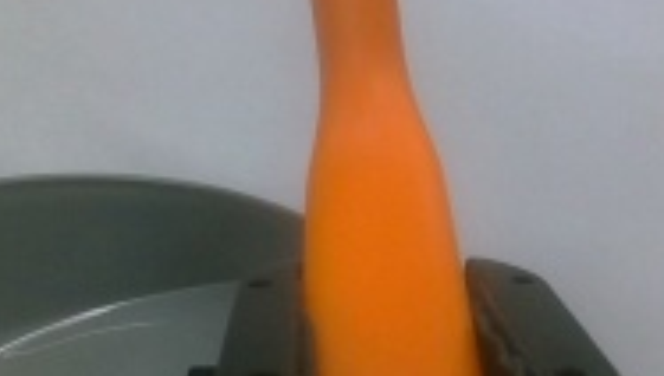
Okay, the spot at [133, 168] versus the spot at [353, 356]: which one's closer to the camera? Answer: spot at [353, 356]
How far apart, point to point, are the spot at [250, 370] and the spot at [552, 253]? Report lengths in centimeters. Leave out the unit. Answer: 13.4
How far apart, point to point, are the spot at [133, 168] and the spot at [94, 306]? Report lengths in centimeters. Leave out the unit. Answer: 4.9
